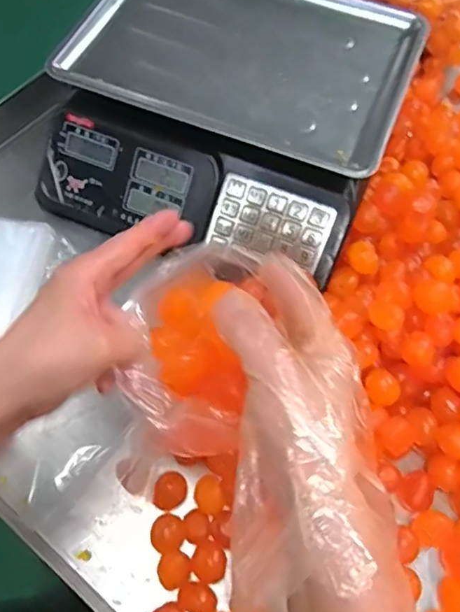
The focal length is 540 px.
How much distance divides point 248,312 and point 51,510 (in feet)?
0.976

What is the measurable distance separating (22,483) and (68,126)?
35.0cm

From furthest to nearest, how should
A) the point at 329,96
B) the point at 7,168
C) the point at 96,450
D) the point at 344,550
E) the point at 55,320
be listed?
the point at 7,168, the point at 329,96, the point at 96,450, the point at 55,320, the point at 344,550

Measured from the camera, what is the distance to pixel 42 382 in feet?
0.902

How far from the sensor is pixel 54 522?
1.527 ft

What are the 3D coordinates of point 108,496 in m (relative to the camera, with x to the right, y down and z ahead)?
(-0.107, 0.169, 0.478)

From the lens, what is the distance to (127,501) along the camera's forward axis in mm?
479

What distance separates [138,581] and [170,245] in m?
0.288

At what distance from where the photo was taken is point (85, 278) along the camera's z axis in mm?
294

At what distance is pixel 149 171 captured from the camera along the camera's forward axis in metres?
0.551

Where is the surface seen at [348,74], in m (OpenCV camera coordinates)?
(0.119, -0.234, 0.555)

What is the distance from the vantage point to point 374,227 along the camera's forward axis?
58.0 centimetres

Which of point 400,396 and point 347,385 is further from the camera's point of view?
point 400,396

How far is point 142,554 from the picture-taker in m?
0.460

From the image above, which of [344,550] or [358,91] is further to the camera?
[358,91]

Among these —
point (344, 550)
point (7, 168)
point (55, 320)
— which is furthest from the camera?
point (7, 168)

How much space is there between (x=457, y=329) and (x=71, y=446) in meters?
0.369

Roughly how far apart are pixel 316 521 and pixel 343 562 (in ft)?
0.064

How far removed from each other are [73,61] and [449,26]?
0.459 meters

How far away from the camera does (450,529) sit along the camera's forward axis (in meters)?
0.456

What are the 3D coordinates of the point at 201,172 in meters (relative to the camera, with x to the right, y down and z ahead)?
(-0.029, -0.134, 0.544)

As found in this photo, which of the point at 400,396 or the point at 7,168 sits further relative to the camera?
the point at 7,168

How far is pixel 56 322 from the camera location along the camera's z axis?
283mm
